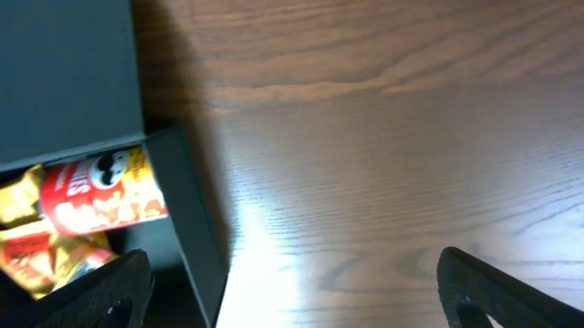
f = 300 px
1. What depth does the camera see pixel (368, 35) at? (in inches)
11.0
2. which one closer to camera, the box wall at (197, 227) or the can at (100, 190)?
can
3. Based on this photo, what's the distance between the can at (100, 190) and the box wall at (197, 227)? (in inches)
3.4
4. Is pixel (23, 123) in front of pixel (324, 208), as seen from the camera? Return a boolean.
True
